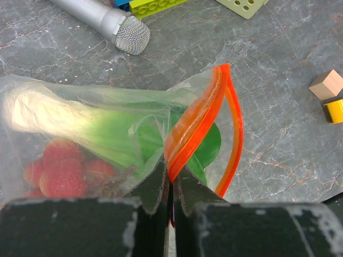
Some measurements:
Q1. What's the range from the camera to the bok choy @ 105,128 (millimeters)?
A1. 270 mm.

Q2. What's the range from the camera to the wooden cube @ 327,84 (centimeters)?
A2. 33.3 cm.

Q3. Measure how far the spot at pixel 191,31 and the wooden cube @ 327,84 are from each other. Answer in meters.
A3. 0.216 m.

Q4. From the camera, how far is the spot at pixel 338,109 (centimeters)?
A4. 33.0 cm.

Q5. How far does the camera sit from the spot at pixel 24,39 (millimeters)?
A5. 307 mm.

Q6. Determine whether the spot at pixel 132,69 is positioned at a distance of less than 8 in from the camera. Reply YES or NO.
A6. NO.

